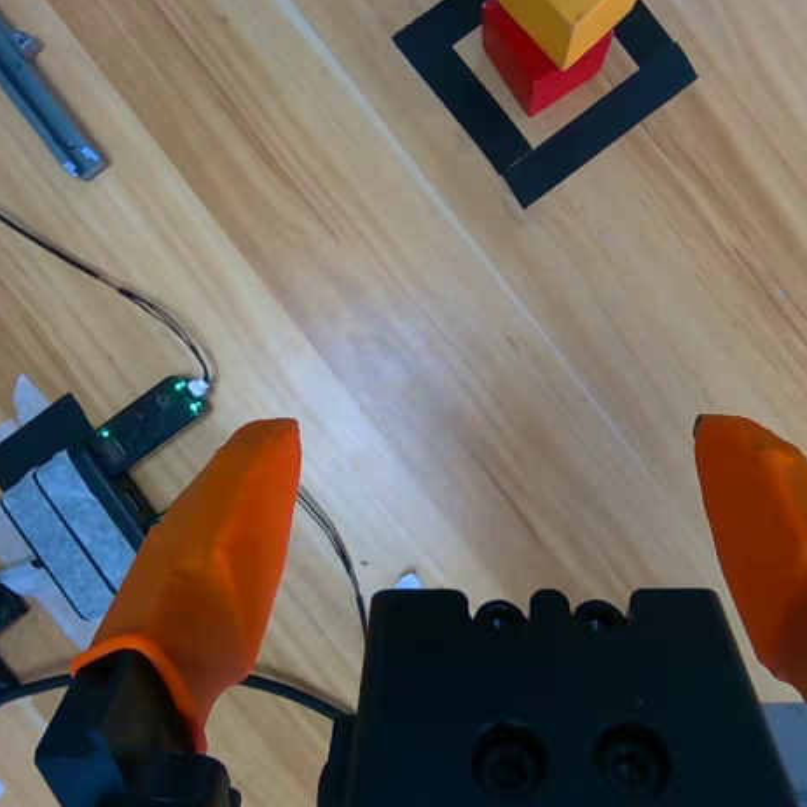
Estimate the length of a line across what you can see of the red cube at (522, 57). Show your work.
Physical size: about 5.3 cm
Edge pixels: (482, 46), (592, 78)
Size in pixels = sqrt((592 - 482)^2 + (78 - 46)^2) = 115 px
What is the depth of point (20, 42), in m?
0.312
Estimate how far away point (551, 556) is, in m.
0.334
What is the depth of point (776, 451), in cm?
11.9
